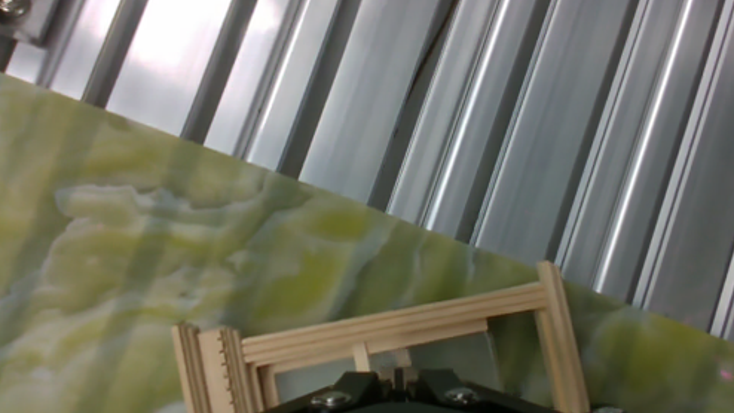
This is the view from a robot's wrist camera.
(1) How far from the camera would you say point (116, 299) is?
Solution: 0.271 m
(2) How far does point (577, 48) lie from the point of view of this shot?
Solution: 0.292 m
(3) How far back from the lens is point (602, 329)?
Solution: 0.284 m
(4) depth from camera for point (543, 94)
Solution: 0.290 m
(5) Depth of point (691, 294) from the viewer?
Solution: 0.290 m
